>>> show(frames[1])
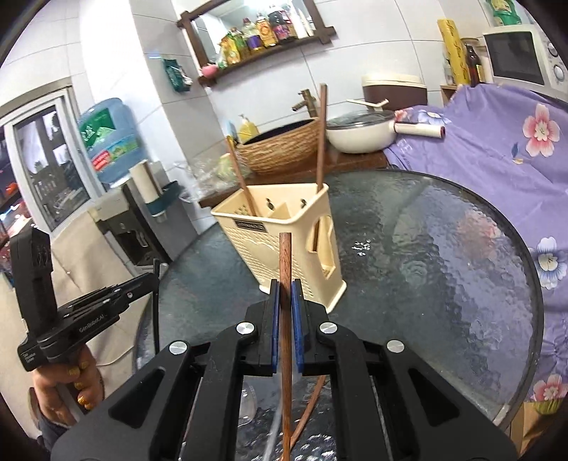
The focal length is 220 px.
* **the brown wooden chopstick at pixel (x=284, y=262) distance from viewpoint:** 13.1 cm
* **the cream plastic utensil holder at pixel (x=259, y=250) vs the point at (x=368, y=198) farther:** The point at (x=368, y=198)
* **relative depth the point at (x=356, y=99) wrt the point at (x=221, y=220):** 66.2 cm
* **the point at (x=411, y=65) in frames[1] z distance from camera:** 73.7 cm
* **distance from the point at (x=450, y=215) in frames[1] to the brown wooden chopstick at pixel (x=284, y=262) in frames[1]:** 37.4 cm
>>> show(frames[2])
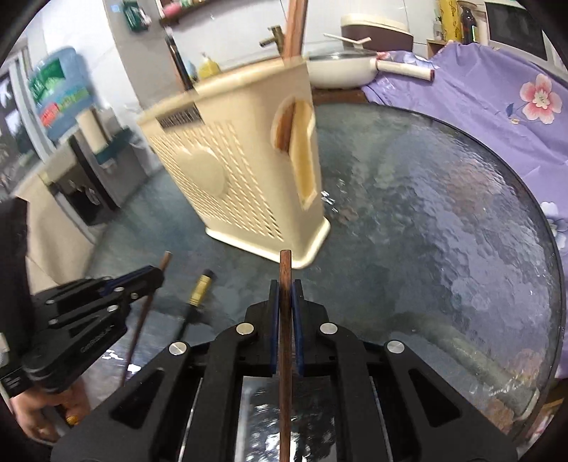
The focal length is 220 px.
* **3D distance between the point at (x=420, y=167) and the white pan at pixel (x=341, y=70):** 45.2 cm
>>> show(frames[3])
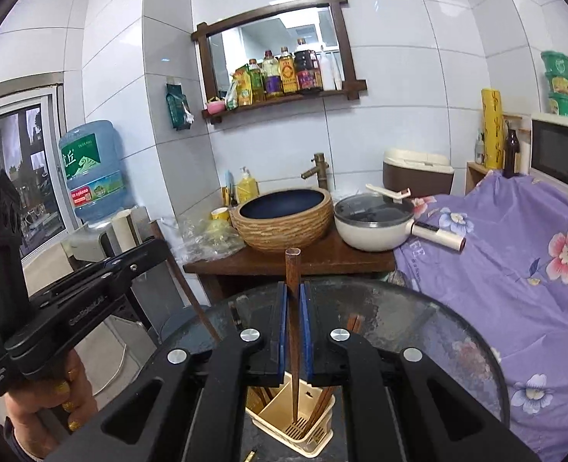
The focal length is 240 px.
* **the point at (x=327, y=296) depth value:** 60.6 cm
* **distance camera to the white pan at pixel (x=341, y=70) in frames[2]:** 49.6 cm
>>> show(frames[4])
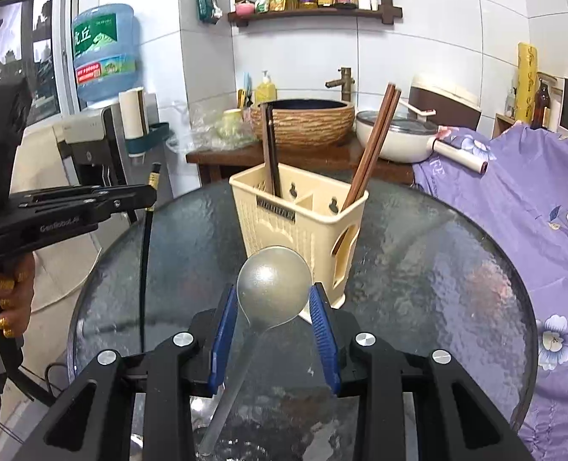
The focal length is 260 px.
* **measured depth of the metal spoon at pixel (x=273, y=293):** 12.7 cm
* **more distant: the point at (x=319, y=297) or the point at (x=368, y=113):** The point at (x=368, y=113)
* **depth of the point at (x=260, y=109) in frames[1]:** 106.7 cm
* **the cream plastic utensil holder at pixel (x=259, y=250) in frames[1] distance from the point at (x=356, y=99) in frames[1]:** 105.0 cm
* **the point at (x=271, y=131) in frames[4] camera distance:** 30.8 cm
